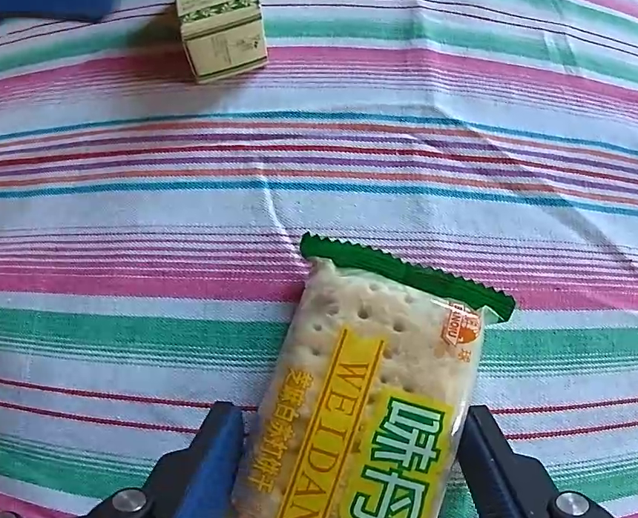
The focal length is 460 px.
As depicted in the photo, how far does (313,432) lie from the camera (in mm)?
102

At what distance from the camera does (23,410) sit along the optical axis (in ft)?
0.400

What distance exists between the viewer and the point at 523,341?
0.130 metres

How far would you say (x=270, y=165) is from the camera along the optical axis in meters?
0.155

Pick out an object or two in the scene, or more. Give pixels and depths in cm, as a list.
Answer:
- cracker packet (366, 440): 10.0 cm
- box (221, 26): 15.1 cm

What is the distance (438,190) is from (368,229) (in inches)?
1.14

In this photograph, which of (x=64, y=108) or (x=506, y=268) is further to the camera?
(x=64, y=108)

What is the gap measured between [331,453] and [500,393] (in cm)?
5.7

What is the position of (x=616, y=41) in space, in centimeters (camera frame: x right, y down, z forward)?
(15.7, -12.2, 18.8)

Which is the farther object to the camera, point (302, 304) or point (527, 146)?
point (527, 146)

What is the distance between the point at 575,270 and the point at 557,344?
28mm

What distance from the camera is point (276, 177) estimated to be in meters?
0.154

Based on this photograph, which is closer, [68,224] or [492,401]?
[492,401]

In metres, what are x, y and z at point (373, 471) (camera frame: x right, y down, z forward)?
(0.012, 0.049, 0.096)

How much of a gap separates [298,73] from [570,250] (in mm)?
122

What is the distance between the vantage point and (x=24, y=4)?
106 mm

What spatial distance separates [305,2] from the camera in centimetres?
19.0

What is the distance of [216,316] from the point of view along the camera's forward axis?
135mm
